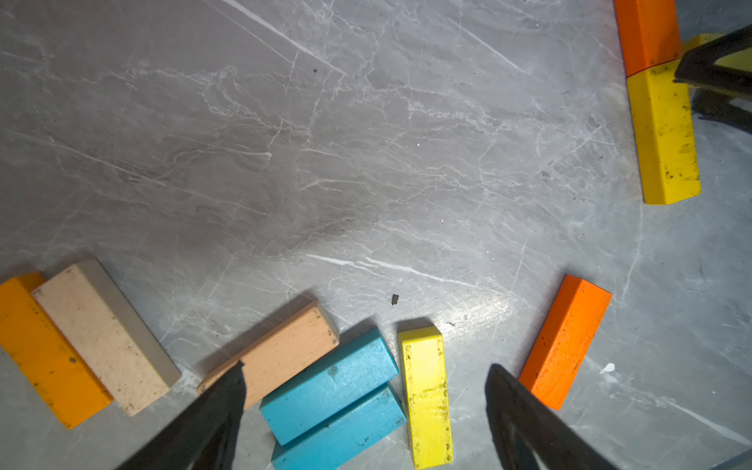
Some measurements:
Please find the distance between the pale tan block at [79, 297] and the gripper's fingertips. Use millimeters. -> 177 millimeters.
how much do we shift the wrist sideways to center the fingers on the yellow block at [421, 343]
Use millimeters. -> 36 millimeters right or so.
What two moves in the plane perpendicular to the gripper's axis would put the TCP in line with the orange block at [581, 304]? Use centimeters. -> Shift 15.3 centimeters right and 4.1 centimeters down.
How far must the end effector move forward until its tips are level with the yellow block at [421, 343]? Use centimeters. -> Around 6.4 centimeters forward.
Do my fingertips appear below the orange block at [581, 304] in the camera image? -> Yes.
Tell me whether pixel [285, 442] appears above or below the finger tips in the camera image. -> Pixel [285, 442] appears below the finger tips in the camera image.
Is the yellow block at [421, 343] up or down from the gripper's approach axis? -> Shift down.
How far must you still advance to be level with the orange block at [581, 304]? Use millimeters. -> About 83 millimeters.
